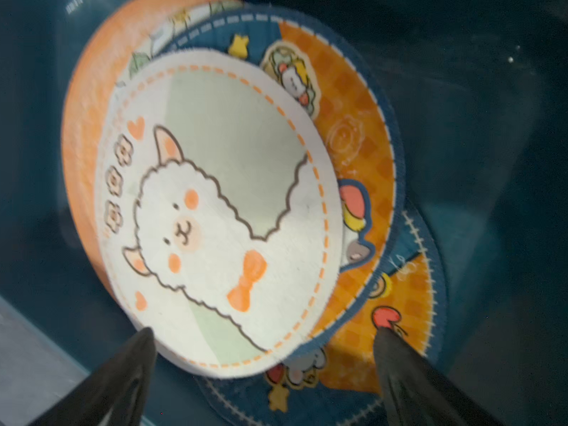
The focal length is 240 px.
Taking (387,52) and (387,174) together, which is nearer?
(387,174)

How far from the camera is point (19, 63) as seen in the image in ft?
0.53

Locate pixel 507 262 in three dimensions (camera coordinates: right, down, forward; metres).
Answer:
(0.112, 0.023, 0.133)

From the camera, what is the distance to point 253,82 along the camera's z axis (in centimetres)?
11.0

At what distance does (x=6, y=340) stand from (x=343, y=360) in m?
0.49

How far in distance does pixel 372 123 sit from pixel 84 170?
0.21 m

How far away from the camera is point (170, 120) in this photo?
0.13 m

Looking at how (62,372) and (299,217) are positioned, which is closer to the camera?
(299,217)

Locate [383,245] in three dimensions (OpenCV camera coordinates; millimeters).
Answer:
(46, 14, 116)

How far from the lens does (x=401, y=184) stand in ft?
0.37

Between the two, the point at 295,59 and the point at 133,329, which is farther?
the point at 133,329

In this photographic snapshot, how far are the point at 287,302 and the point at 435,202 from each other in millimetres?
94

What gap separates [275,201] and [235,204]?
0.02 meters

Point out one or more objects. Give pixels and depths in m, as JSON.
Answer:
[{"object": "alpaca coaster", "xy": [216, 220], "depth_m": 0.128}]

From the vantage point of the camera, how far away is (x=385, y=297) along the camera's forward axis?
0.484ft

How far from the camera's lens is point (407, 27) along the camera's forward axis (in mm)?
125

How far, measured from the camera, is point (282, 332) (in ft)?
0.42

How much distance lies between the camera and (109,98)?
152 millimetres
